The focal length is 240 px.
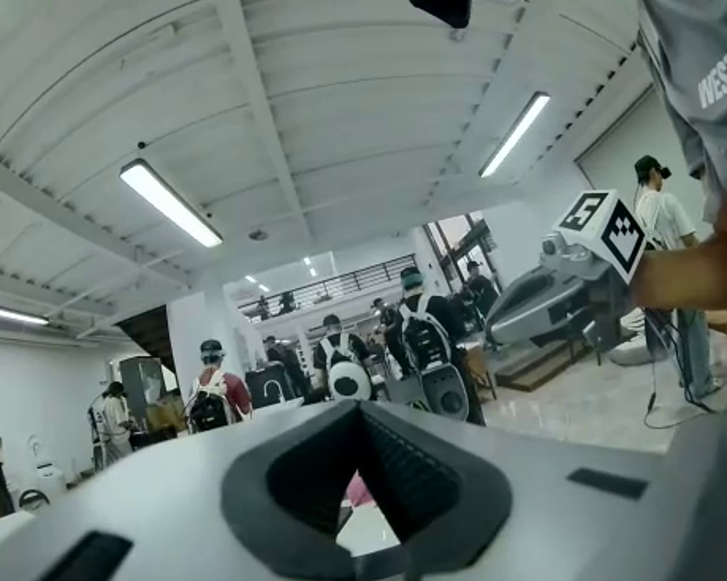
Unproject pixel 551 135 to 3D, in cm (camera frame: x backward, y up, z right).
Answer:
(-264.1, 229.1, 279.1)

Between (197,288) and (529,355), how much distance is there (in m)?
5.094

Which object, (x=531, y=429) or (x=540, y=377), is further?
(x=540, y=377)

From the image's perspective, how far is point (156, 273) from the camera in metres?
2.354

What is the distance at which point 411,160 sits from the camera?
2456mm

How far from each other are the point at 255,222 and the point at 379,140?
5.350 feet

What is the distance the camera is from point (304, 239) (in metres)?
3.296

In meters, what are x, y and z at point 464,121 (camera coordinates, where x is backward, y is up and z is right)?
(-2.034, 1.719, 1.034)

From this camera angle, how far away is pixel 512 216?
4384mm

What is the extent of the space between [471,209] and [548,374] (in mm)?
2785

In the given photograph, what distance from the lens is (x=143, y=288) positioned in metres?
2.902

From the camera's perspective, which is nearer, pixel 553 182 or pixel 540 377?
pixel 540 377

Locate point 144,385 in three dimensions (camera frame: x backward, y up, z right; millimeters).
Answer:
(-2870, -1535, -3505)

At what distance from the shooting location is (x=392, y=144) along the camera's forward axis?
2137 millimetres

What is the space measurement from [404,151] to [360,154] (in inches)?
19.68

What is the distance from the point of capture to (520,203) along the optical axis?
4.065m

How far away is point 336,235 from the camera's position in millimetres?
3373

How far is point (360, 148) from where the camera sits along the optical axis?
2.061 meters

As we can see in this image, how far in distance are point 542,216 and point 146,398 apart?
745.0cm

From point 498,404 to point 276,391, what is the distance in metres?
2.813

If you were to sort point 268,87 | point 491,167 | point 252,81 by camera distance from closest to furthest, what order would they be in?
point 252,81
point 268,87
point 491,167

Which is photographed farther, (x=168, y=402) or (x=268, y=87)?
(x=168, y=402)

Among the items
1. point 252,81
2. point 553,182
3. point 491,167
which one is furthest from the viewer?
point 553,182
